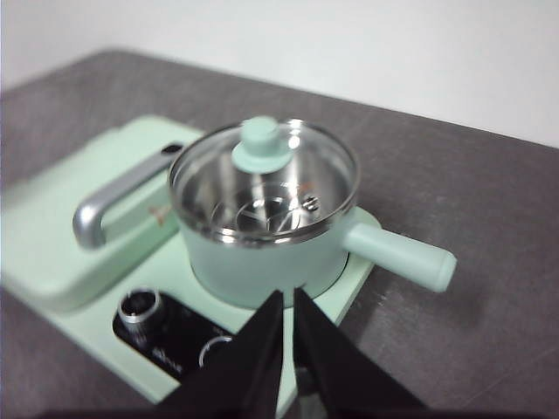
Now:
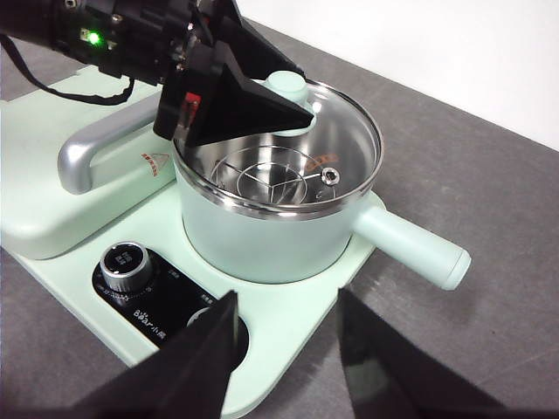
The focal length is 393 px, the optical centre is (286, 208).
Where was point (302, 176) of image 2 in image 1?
[295, 206]
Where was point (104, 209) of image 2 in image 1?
[118, 260]
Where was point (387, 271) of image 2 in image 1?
[392, 285]
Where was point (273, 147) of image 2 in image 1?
[263, 184]
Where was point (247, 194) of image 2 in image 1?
[247, 229]
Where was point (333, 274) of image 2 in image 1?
[334, 293]
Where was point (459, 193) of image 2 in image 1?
[455, 201]
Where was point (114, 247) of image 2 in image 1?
[130, 294]
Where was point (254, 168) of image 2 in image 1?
[249, 205]
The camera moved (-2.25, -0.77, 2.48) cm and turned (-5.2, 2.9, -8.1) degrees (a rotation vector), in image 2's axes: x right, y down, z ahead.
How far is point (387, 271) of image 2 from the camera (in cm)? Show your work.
Same point in image 1: (392, 285)
Lens distortion: small
With the camera's turn undone = (392, 285) rotated by (5.2, -2.9, 8.1) degrees = (361, 260)
Parallax in x = 361 - 387 = -26 px
Pixels from centre = 361 - 286 = 75 px
Depth = (focal length * move right - pixels from centre * move ahead) / parallax = (393 * (-2.25) - 75 * 2.48) / (-26) = (-884.25 - 186) / (-26) = -1070.25 / (-26) = 41.2 cm
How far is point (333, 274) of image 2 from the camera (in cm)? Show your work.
Same point in image 1: (334, 293)
Lens distortion: small
With the camera's turn undone = (334, 293) rotated by (5.2, -2.9, 8.1) degrees = (304, 260)
Parallax in x = 304 - 333 = -29 px
Pixels from centre = 304 - 286 = 18 px
Depth = (focal length * move right - pixels from centre * move ahead) / parallax = (393 * (-2.25) - 18 * 2.48) / (-29) = (-884.25 - 44.64) / (-29) = -928.89 / (-29) = 32.0 cm
